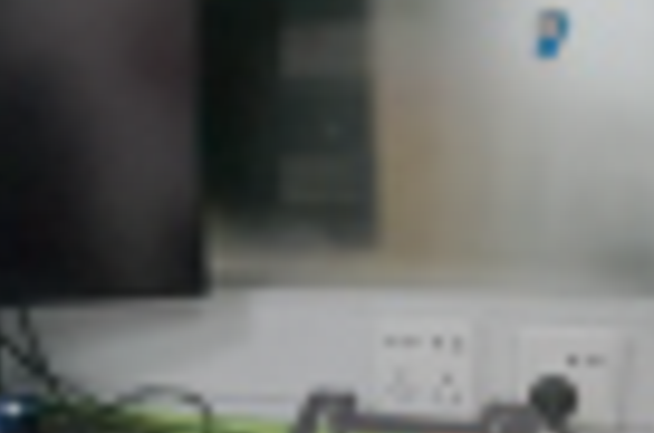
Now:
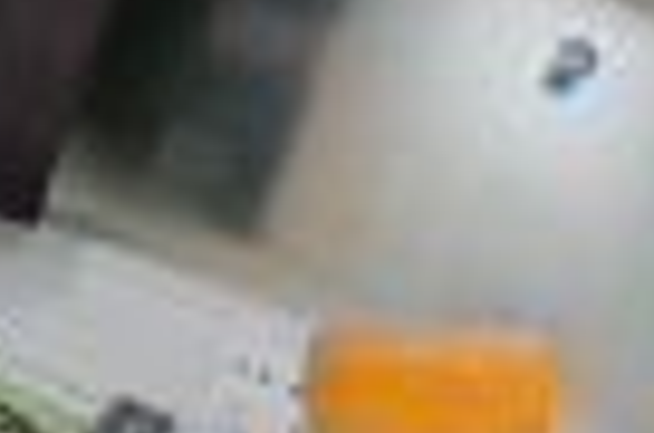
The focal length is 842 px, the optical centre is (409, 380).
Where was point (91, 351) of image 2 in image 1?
[280, 367]
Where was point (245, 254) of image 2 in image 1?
[370, 259]
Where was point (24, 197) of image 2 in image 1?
[188, 277]
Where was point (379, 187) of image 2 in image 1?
[448, 174]
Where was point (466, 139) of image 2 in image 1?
[497, 116]
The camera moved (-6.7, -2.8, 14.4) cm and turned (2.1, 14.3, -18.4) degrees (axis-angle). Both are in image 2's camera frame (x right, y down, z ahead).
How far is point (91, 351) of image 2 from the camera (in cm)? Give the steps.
Same point in image 1: (280, 367)
Lens distortion: too large to triangulate
Depth by eye ≈ 53.3 cm
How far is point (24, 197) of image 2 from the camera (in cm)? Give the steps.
Same point in image 1: (188, 277)
Lens distortion: too large to triangulate
Depth by eye ≈ 46.5 cm
